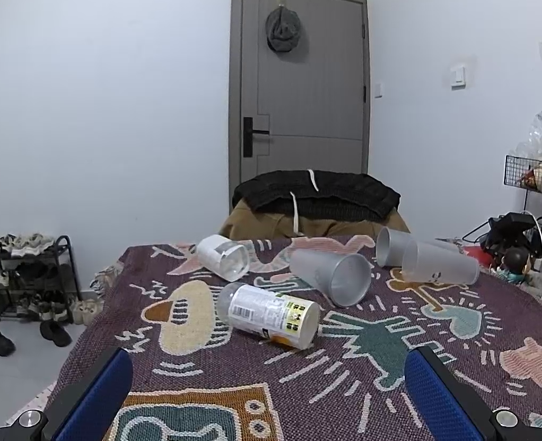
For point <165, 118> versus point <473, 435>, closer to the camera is point <473, 435>.
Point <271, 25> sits 1.66 m from the camera.
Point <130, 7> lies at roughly 1.50 m from the camera.
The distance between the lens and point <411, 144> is 1.55 m.
